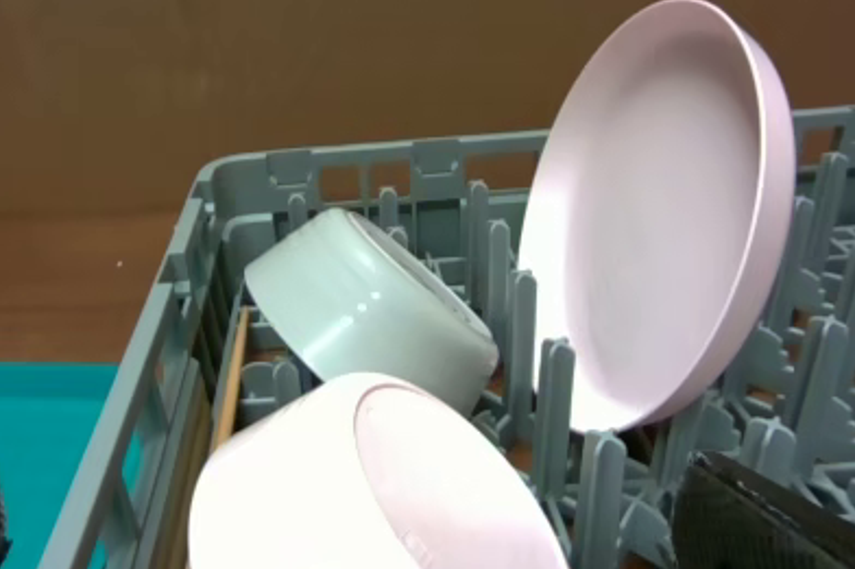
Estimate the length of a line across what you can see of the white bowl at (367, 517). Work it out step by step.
Physical span: about 10.4 cm
Edges: (193, 498), (533, 498)
Span in the image = 533 - 193 = 340 px
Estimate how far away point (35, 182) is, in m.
0.635
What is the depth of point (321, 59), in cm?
57.1
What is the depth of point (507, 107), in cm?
57.8
